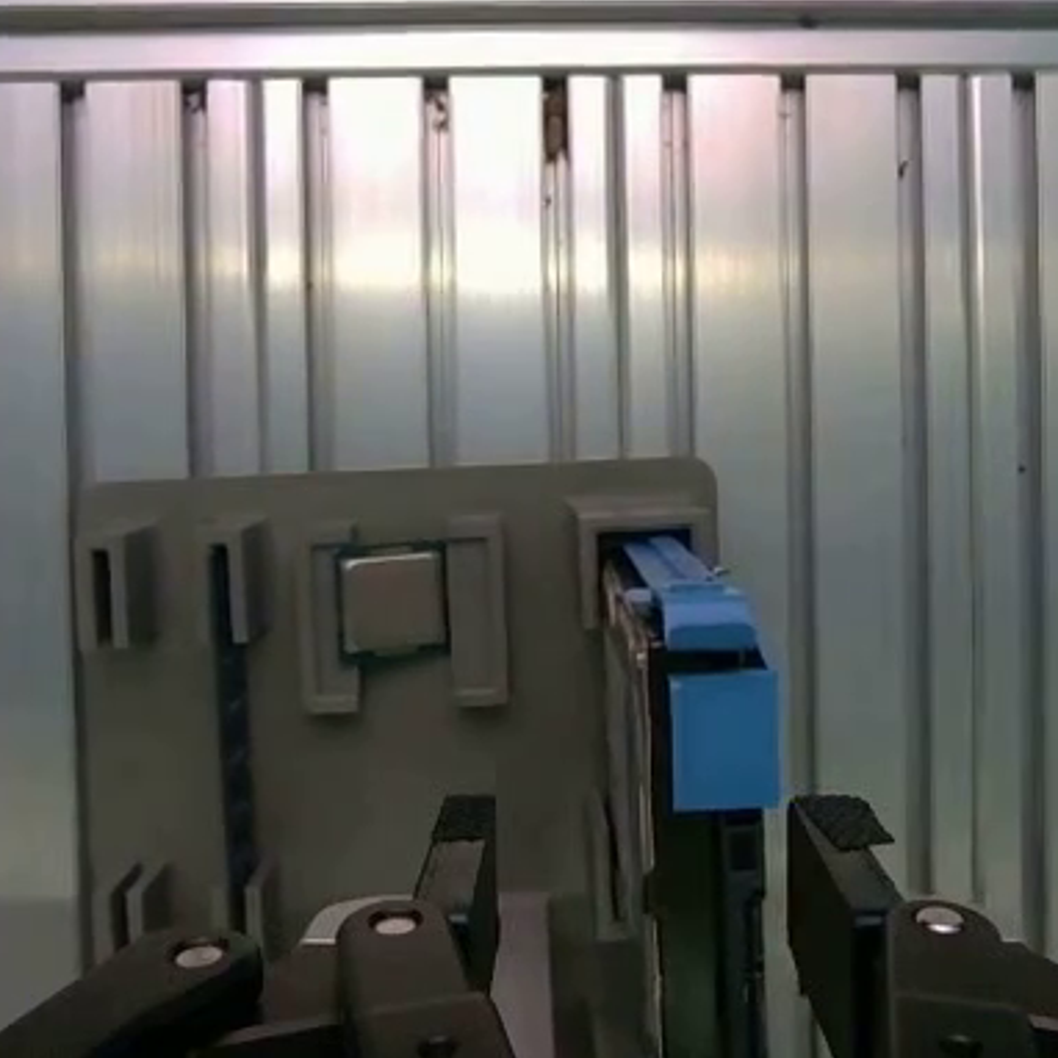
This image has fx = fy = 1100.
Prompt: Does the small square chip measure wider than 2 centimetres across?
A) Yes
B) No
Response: A

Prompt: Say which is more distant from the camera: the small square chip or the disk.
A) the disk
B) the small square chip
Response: B

